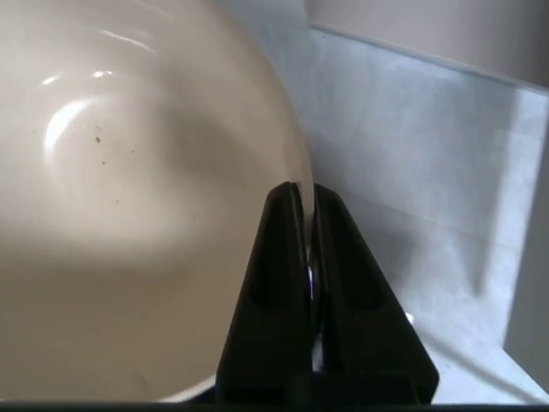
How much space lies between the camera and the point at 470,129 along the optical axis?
2.174 ft

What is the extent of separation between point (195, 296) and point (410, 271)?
622 millimetres

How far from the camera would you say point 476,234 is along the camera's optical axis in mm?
681

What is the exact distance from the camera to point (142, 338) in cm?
15.3

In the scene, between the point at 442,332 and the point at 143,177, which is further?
the point at 442,332

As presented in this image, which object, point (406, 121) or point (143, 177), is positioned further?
point (406, 121)

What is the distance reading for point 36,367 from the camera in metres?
0.14

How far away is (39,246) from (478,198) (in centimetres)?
69.9

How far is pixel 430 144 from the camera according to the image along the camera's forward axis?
67.7 centimetres

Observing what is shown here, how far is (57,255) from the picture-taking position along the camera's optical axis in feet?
0.54

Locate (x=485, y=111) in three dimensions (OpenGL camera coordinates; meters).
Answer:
(0.375, 0.168, -0.654)

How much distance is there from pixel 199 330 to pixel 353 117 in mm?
608

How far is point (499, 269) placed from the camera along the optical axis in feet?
2.23

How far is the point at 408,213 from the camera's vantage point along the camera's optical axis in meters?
0.69

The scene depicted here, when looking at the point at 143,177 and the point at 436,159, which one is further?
the point at 436,159

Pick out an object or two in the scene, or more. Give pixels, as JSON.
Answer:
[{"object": "glossy cream ceramic bowl", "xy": [82, 206]}]

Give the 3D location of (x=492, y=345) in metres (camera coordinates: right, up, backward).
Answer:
(0.410, -0.262, -0.693)

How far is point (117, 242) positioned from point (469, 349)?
73.5cm
